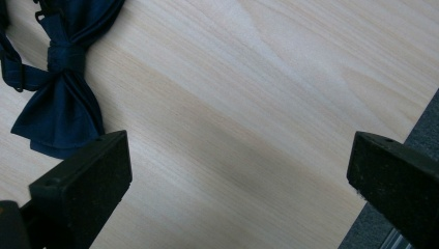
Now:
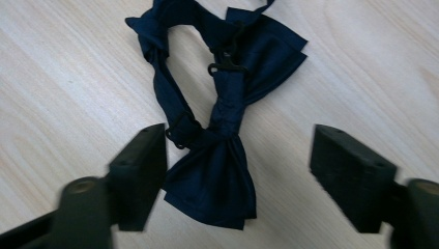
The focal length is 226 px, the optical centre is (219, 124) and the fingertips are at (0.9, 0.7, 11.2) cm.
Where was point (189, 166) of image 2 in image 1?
[38, 105]
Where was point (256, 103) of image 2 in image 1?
[97, 45]
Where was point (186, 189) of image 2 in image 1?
[42, 129]
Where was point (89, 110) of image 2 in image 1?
out of view
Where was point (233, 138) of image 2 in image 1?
[66, 73]
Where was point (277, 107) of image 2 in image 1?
[118, 46]
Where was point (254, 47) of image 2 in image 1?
out of view
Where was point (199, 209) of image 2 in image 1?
[59, 146]
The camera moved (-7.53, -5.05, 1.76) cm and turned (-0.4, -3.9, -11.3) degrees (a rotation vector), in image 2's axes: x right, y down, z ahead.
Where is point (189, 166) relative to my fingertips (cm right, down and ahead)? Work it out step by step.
Match in image 1: (38, 105)
Lens distortion: small
Without the rotation = (38, 105) rotated by (0.4, 3.9, 11.3) degrees = (69, 72)
Parallax in x = 69 - 189 = -120 px
Pixels from centre = 69 - 219 = -150 px
Depth = (focal length * move right - pixels from centre * move ahead) / parallax = (226 * (-7.53) - (-150) * 1.76) / (-120) = (-1701.78 - (-264)) / (-120) = -1437.78 / (-120) = 12.0 cm
Right of the camera = (x - centre x) * depth / focal length = (189 - 219) * 12.0 / 226 = -1.6 cm
Down from the camera = (y - centre y) * depth / focal length = (166 - 124) * 12.0 / 226 = 2.2 cm
From the fingertips = (right, down, depth) - fingertips = (-1.6, 2.2, 12.0) - (0.9, 0.7, 11.2) = (-2.5, 1.5, 0.8) cm
Would closing now pinch that exact spot? maybe
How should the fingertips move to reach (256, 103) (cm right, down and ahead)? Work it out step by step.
Match in image 1: (97, 45)
Lens distortion: small
Without the rotation = (97, 45) rotated by (0.4, 3.9, 11.3) degrees = (133, 25)
Parallax in x = 133 - 256 = -123 px
Pixels from centre = 133 - 219 = -86 px
Depth = (focal length * move right - pixels from centre * move ahead) / parallax = (226 * (-7.53) - (-86) * 1.76) / (-123) = (-1701.78 - (-151.36)) / (-123) = -1550.42 / (-123) = 12.6 cm
Right of the camera = (x - centre x) * depth / focal length = (256 - 219) * 12.6 / 226 = 2.1 cm
Down from the camera = (y - centre y) * depth / focal length = (103 - 124) * 12.6 / 226 = -1.2 cm
From the fingertips = (right, down, depth) - fingertips = (2.1, -1.2, 12.6) - (0.9, 0.7, 11.2) = (1.2, -1.9, 1.4) cm
Would closing now pinch that exact spot? no
